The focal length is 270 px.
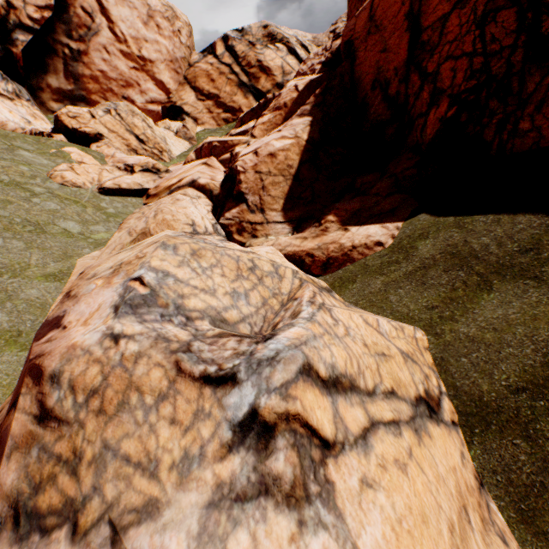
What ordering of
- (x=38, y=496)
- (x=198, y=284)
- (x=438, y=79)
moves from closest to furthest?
(x=38, y=496), (x=198, y=284), (x=438, y=79)

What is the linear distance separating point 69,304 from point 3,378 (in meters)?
6.29

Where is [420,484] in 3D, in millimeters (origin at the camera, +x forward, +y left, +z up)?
(3879, -2067, -2964)

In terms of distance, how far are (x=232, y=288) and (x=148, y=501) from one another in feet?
10.8

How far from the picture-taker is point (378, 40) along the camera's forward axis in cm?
1622

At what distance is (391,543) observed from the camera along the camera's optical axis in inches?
116

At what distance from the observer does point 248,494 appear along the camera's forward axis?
2.73m

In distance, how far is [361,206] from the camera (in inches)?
522

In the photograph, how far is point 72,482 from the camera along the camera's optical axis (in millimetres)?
2895

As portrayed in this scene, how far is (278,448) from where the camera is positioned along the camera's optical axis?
295 cm

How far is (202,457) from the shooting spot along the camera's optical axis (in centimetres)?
293

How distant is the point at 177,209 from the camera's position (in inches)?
534

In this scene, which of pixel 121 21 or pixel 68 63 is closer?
pixel 68 63

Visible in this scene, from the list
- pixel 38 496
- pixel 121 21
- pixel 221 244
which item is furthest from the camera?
pixel 121 21

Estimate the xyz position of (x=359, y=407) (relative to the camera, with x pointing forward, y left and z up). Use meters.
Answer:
(4.12, -1.28, -2.00)

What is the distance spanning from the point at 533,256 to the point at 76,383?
11.7m

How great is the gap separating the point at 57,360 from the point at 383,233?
38.3 ft

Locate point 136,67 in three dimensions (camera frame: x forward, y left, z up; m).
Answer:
(33.16, 16.63, 25.02)

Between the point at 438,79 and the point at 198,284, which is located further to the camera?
the point at 438,79

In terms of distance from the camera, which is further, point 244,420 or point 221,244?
point 221,244

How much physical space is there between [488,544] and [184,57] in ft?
162

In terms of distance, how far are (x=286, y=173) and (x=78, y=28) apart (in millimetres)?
32355

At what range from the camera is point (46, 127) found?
2575 cm
